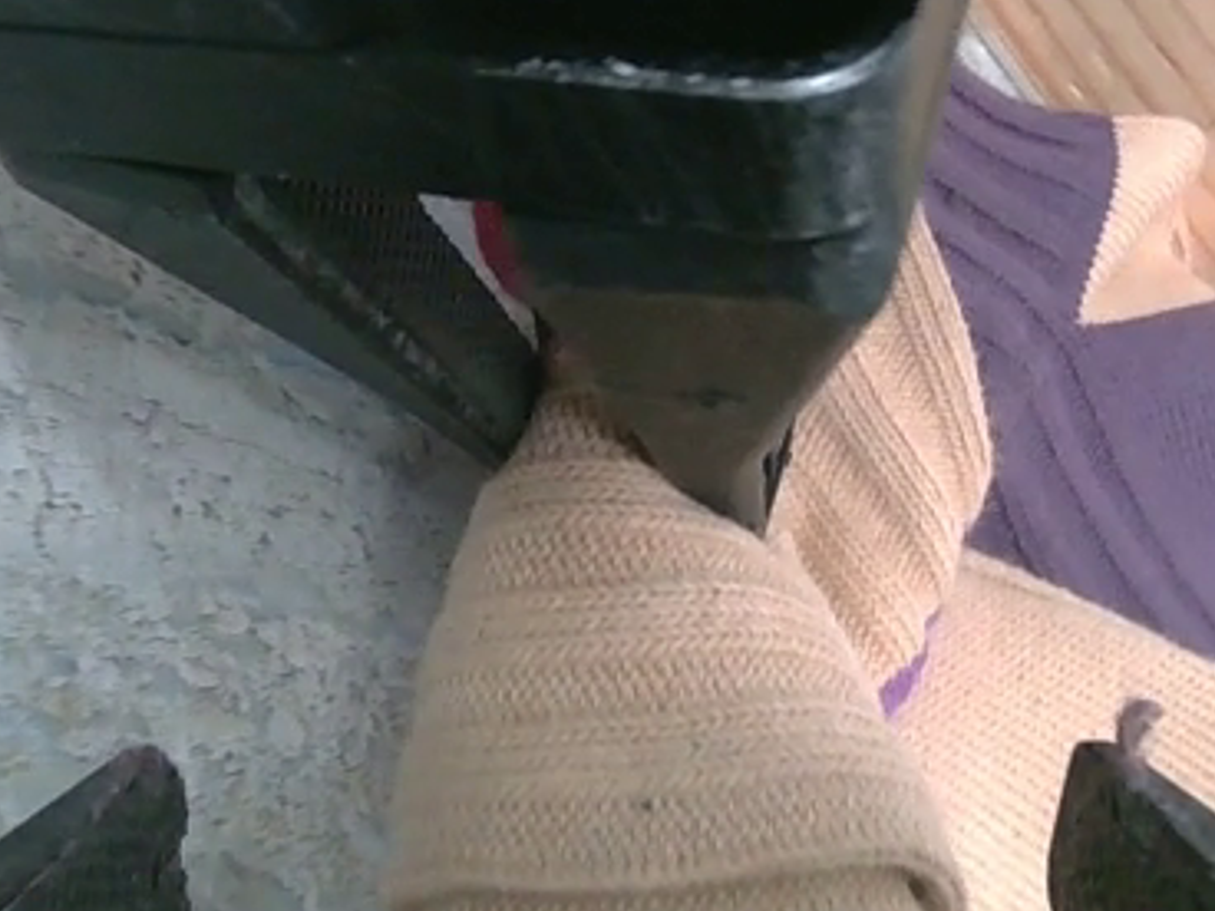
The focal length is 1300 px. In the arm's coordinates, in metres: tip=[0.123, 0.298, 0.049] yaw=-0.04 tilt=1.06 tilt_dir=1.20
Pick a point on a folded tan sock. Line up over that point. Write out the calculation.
Folded tan sock: at (648, 810)
Going straight down, the gripper lands at: (597, 827)
Error right in the picture ≈ 0.003 m
Error up in the picture ≈ 0.001 m
Picture right, in the arm's axes = (cos(yaw), sin(yaw)) = (cos(-0.04), sin(-0.04)) = (0.999, -0.040)
Picture up, in the arm's axes = (-sin(yaw), cos(yaw)) = (0.040, 0.999)
Move = error right × picture right + error up × picture up = 0.003 × (0.999, -0.040) + 0.001 × (0.040, 0.999) = (0.003, 0.001) m
New position = tip + move = (0.123, 0.298) + (0.003, 0.001) = (0.126, 0.299) m
Distance to move = √(0.003² + 0.001²) = 0.003 m
Lined up already (within 0.02 m)? 0.003 < 0.02, so yes
